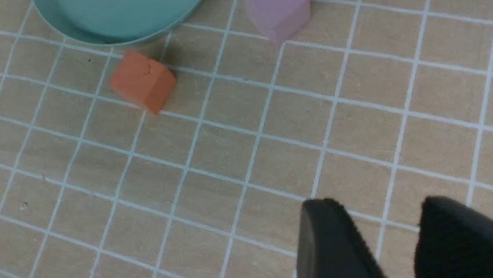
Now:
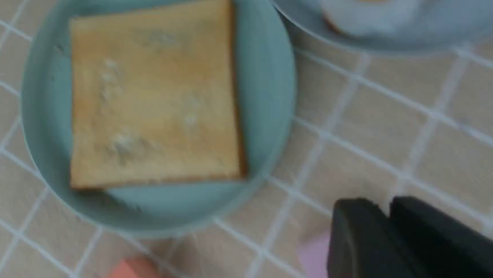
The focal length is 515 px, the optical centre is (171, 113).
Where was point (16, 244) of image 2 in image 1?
[46, 90]
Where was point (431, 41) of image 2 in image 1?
out of view
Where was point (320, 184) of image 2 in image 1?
out of view
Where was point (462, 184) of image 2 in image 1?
out of view
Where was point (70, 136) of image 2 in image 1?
[70, 8]
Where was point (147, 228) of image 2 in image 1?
[142, 36]
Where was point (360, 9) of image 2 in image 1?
out of view
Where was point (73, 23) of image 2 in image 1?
out of view
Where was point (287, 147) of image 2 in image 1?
out of view
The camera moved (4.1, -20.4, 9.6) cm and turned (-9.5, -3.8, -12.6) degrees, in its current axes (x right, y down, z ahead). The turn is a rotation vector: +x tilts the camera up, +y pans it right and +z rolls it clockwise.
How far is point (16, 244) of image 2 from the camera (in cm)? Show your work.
Same point in image 1: (46, 90)
Lens distortion: small
Corrected for the turn = (46, 90) rotated by (9.5, 3.8, 12.6) degrees = (96, -19)
Parallax in y = -19 - 244 = -263 px
Pixels from centre = -19 - 113 = -132 px
Depth = (focal length * move down - pixels from centre * move ahead) / parallax = (515 * (-20.4) - (-132) * 9.6) / (-263) = (-10506 - (-1267.2)) / (-263) = -9238.8 / (-263) = 35.1 cm
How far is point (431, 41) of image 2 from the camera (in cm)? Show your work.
Same point in image 1: out of view, so can't triangulate
Depth by eye ~ 30.0 cm
